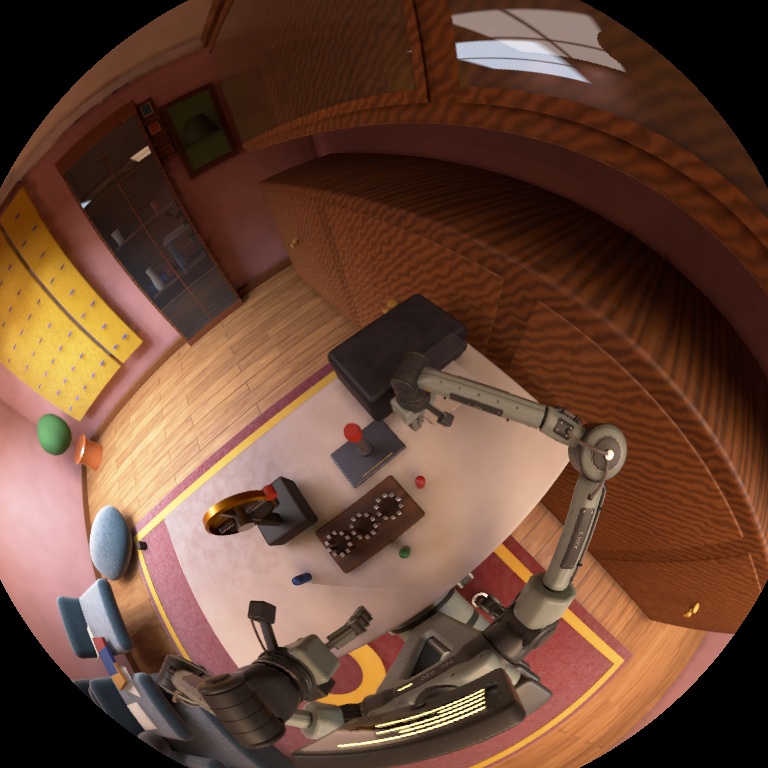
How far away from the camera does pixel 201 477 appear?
1.493 metres

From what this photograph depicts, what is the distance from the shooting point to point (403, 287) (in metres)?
1.035

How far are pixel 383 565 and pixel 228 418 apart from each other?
1709 millimetres

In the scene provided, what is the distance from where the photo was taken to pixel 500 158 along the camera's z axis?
0.874 m

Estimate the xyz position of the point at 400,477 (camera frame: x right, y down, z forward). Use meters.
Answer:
(0.043, 0.244, 0.648)

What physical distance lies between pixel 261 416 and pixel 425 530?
1488 millimetres

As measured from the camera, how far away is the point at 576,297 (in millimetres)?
447

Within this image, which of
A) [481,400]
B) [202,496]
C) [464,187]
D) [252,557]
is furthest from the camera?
[464,187]

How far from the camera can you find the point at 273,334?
6.922ft

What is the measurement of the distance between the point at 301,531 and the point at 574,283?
3.024ft

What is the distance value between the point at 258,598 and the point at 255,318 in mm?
2351

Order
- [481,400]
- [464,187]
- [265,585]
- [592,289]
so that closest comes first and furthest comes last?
[481,400] < [592,289] < [265,585] < [464,187]

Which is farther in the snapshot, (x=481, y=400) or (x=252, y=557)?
(x=252, y=557)

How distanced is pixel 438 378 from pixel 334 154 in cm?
244.4

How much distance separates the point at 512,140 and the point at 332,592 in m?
1.877

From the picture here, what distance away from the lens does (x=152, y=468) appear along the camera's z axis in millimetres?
1600

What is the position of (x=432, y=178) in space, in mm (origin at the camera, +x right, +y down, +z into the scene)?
(217, -919, 894)

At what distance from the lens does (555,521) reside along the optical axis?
110.1cm

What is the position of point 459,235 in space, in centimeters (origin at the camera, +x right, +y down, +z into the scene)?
(20.8, -40.9, 61.4)

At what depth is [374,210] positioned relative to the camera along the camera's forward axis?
32.12 inches

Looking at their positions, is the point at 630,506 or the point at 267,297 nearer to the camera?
the point at 630,506

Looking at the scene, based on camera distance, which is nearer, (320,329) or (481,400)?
(481,400)

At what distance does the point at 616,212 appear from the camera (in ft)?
2.000
